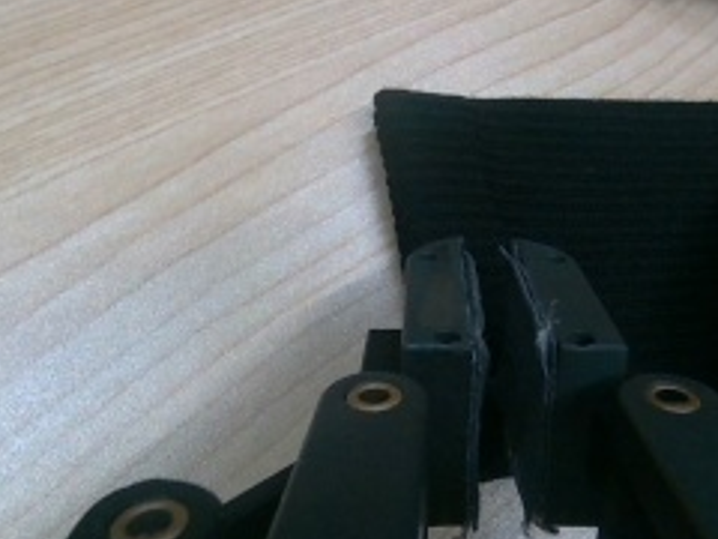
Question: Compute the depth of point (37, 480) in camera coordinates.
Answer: roughly 0.102 m

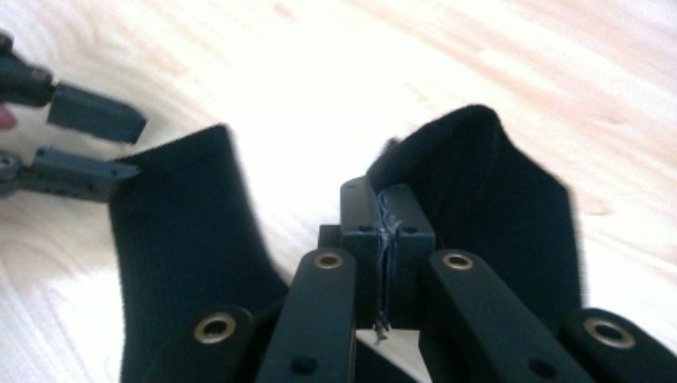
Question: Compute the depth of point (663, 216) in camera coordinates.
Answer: roughly 0.195 m

